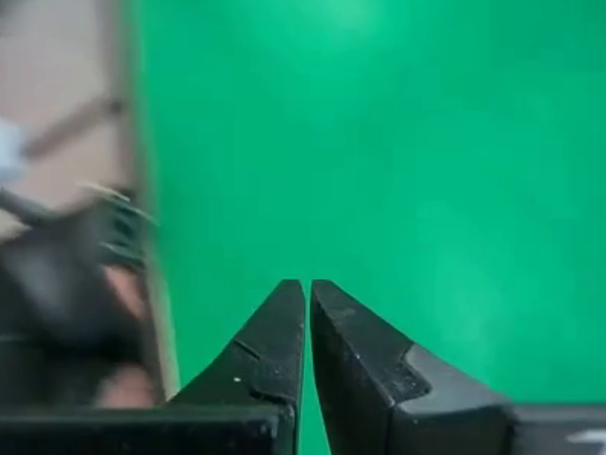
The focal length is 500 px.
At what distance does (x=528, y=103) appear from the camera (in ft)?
1.006

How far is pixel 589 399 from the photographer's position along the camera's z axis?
0.821ft

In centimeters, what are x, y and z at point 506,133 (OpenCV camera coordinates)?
(12.1, -5.6, 30.8)

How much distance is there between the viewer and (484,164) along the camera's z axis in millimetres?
308

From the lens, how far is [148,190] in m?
0.439

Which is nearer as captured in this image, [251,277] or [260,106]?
[251,277]

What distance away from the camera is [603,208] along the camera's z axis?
272mm

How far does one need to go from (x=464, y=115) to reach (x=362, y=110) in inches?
2.81

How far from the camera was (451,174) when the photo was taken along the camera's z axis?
1.037 ft

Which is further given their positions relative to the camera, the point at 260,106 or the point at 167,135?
the point at 167,135

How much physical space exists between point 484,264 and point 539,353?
5.4 centimetres

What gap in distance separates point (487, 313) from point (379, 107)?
157 mm

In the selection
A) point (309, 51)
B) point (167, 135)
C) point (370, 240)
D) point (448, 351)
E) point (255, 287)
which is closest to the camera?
point (448, 351)

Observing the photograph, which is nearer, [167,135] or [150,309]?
[150,309]

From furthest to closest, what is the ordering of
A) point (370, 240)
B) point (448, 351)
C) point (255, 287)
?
1. point (255, 287)
2. point (370, 240)
3. point (448, 351)

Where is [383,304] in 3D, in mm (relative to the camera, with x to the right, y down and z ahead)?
(49, 47, 311)

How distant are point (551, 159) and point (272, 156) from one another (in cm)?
19.0

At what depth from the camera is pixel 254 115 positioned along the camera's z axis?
15.97 inches

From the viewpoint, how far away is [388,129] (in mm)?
345

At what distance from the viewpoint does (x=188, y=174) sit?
1.379ft

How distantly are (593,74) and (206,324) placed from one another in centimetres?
29.4

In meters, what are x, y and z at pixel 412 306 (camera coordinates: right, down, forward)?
(0.065, 0.047, 0.302)

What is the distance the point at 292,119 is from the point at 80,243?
0.190 meters
